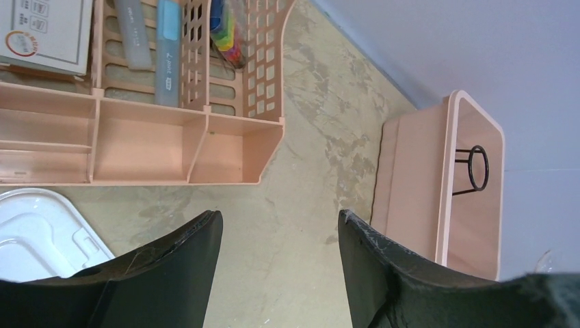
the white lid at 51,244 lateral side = left
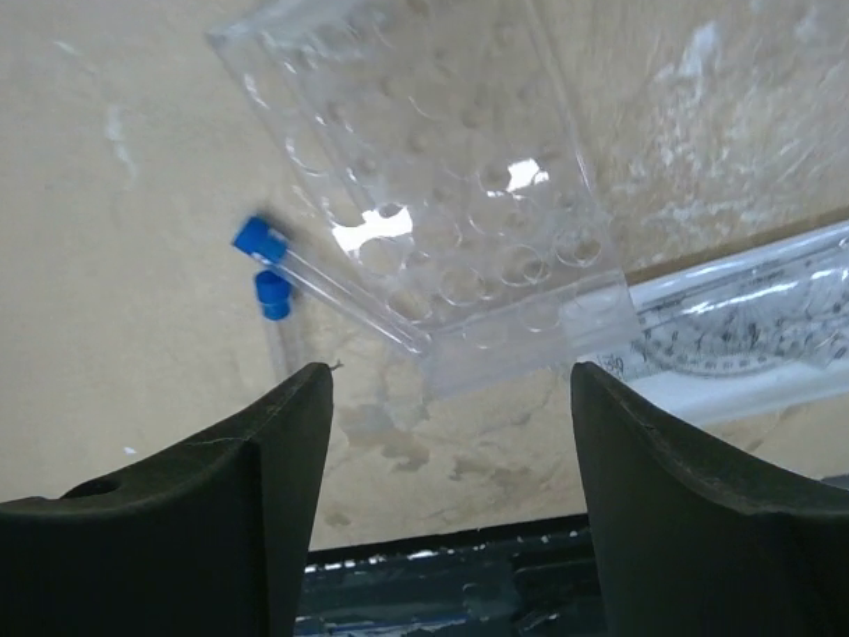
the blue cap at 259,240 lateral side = left
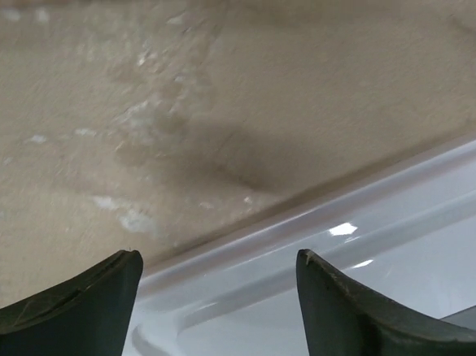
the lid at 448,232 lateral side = right
